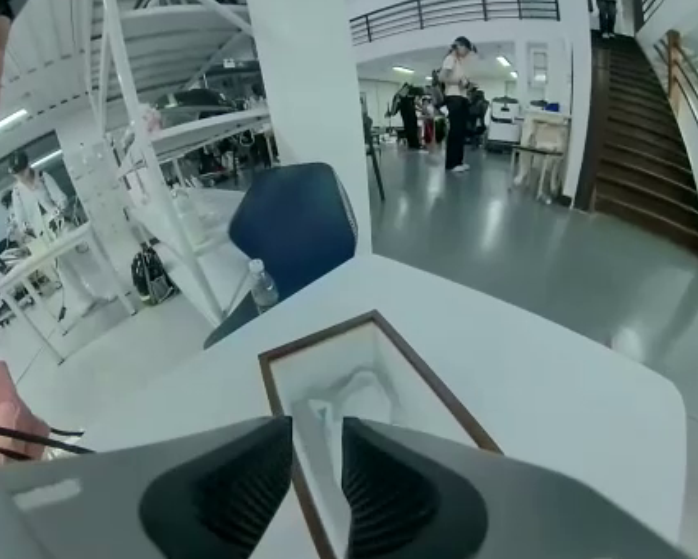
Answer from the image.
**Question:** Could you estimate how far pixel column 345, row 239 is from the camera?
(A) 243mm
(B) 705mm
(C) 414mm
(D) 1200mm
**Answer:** (B)

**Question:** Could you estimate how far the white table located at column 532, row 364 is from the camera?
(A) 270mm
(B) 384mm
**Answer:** (A)

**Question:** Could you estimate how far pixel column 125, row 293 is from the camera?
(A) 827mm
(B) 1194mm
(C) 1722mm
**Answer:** (C)

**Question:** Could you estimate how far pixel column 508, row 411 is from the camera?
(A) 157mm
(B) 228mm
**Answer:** (B)

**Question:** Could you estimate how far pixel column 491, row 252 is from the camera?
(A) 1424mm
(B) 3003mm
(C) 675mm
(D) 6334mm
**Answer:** (A)

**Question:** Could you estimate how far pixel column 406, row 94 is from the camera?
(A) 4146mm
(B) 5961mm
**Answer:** (A)

